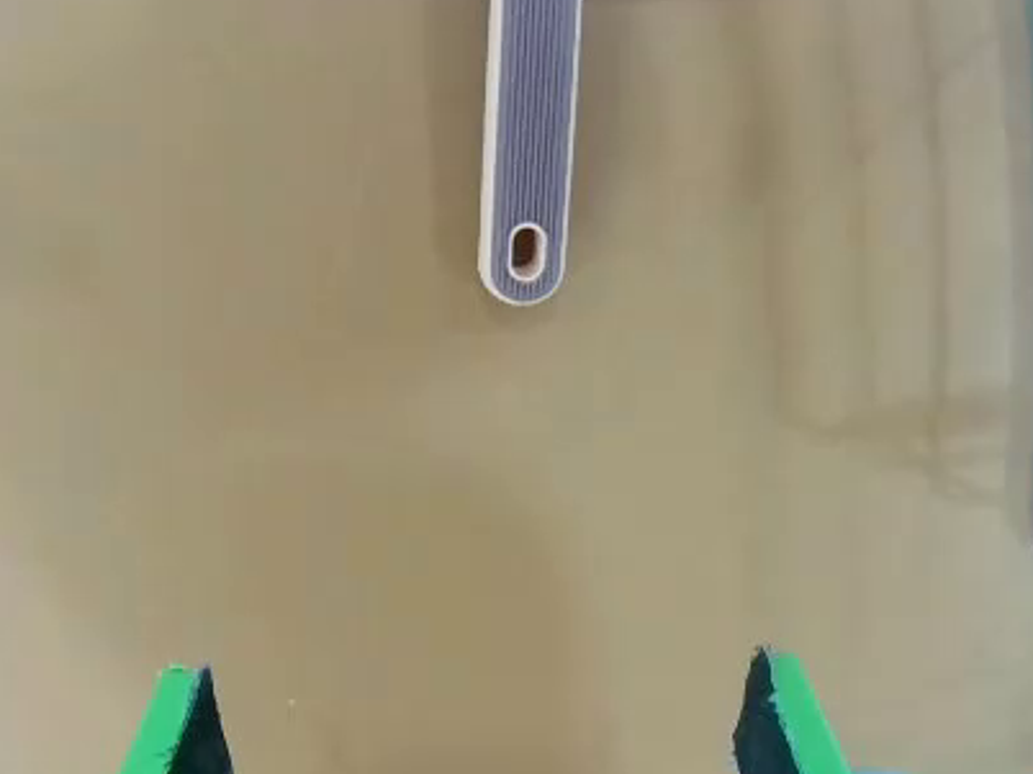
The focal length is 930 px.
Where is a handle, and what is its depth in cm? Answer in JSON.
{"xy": [535, 19], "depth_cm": 23.6}
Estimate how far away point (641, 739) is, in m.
0.33
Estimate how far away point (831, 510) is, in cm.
31.0
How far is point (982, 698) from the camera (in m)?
0.34
